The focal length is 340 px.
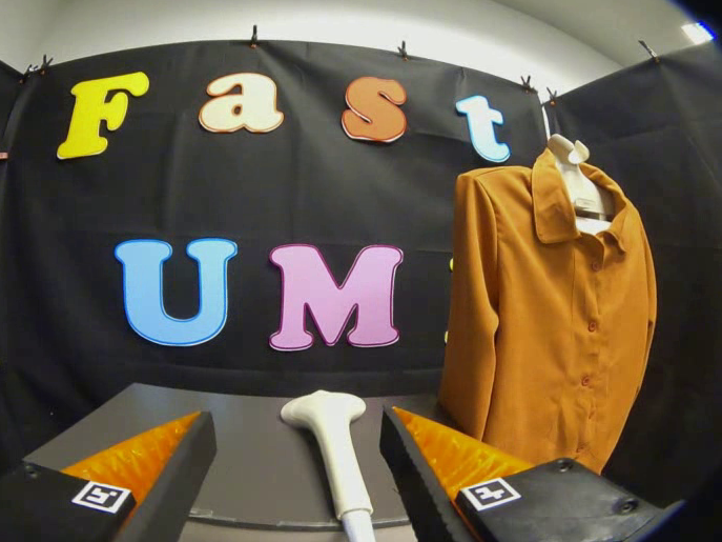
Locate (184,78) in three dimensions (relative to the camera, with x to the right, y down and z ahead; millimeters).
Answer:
(-500, -675, 781)

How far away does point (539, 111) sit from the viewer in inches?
46.01

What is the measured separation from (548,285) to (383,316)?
567 millimetres

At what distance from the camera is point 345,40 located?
0.947 meters

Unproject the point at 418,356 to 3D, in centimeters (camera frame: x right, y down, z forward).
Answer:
(17.7, 28.4, 97.9)

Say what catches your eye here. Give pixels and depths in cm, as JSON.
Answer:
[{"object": "pale mannequin form", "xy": [577, 178], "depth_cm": 47.4}, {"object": "white garment steamer", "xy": [333, 450], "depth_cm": 32.5}, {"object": "orange-brown buttoned shirt", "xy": [552, 318], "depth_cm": 42.9}]

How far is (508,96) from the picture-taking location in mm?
1117

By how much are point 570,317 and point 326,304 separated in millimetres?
625

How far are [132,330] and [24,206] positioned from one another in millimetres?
572

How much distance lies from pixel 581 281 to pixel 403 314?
0.578 metres

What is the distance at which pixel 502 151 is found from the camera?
107.5cm

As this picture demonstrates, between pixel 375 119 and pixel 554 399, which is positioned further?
pixel 375 119

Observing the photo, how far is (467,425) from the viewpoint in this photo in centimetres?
41.7

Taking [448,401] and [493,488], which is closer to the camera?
[493,488]

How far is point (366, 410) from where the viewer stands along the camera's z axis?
491 millimetres

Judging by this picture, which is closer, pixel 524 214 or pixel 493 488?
pixel 493 488

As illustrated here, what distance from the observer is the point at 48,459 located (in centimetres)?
20.9

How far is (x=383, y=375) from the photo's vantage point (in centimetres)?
95.5
